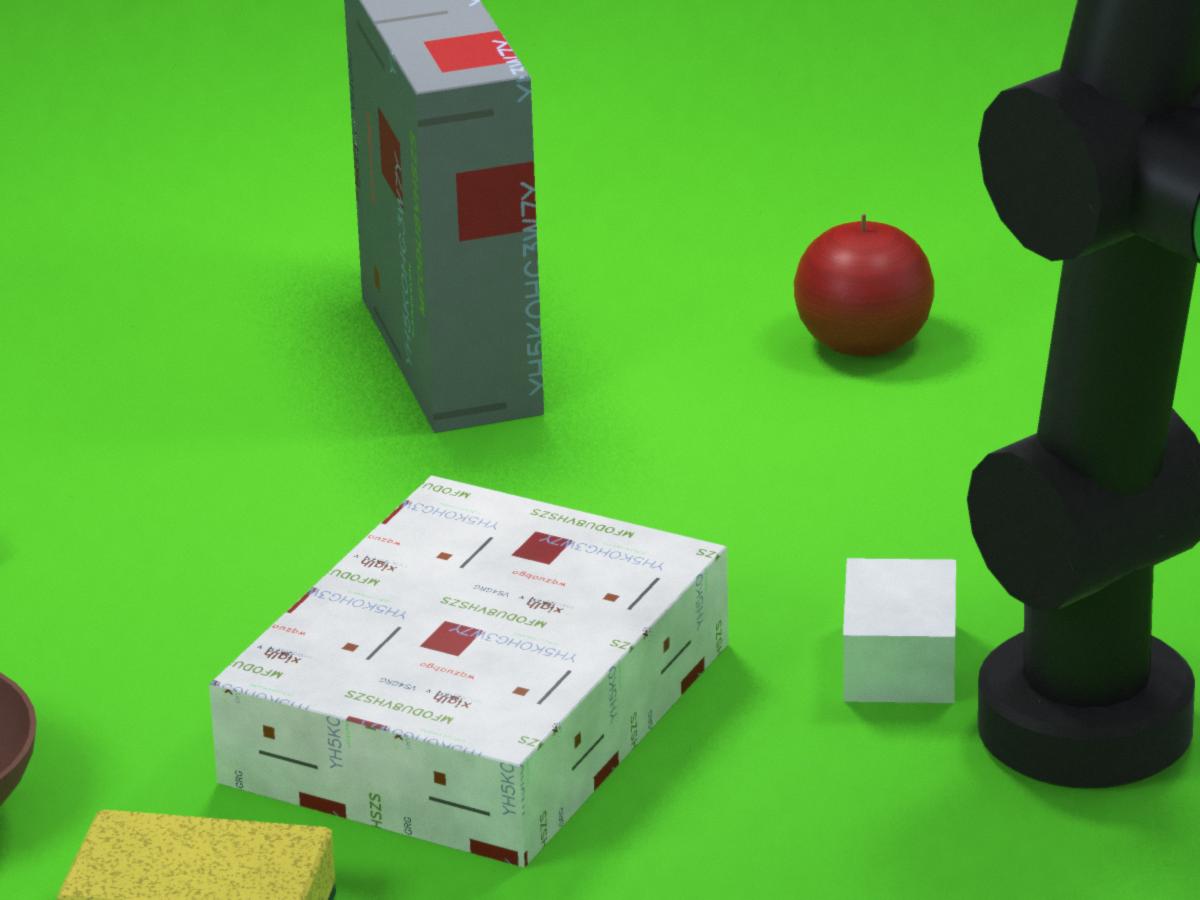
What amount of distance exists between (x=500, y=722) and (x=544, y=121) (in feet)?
2.544

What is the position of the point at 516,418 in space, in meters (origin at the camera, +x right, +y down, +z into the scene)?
(-0.046, -0.017, 2.684)

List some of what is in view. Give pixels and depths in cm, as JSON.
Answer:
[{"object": "block", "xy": [899, 631], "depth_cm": 240.9}]

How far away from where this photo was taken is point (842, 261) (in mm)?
2696

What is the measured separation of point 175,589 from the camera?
8.331ft

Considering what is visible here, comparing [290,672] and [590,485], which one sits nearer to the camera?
[290,672]

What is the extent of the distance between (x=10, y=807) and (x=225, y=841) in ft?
0.488

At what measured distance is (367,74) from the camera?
8.823 ft

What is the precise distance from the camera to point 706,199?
114.64 inches

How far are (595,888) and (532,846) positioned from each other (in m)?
0.040

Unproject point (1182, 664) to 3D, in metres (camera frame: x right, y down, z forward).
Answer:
(0.286, 0.105, 2.383)

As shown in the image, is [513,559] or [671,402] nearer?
[513,559]

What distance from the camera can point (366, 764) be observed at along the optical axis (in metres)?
2.325

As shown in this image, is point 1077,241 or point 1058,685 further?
point 1058,685

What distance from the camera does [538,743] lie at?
7.528 feet

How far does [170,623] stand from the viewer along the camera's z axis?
8.235 feet

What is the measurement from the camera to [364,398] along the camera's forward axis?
271.1 cm

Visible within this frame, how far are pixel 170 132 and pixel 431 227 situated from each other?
1.459 ft
